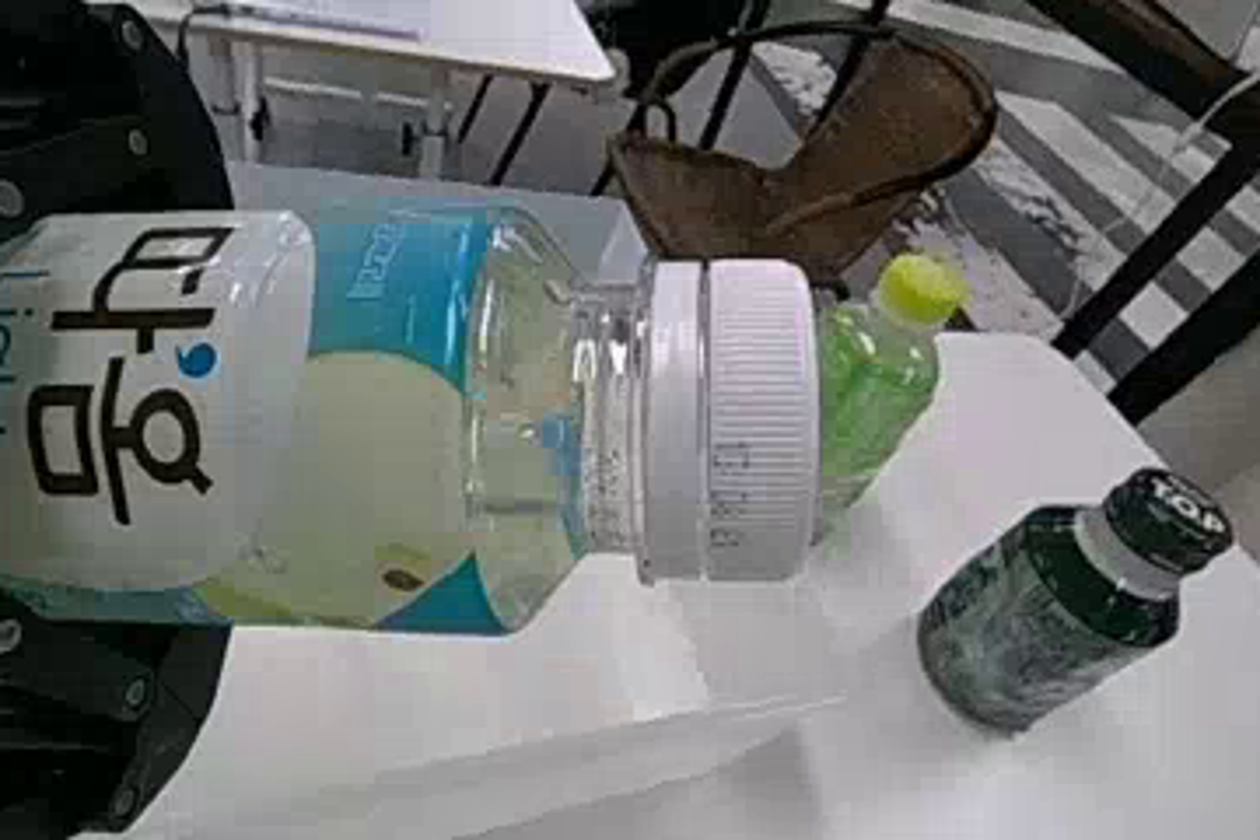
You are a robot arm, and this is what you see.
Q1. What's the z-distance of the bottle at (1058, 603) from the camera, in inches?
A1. About 11.2 in from the camera.

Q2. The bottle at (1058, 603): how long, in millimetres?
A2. It's about 133 mm long.

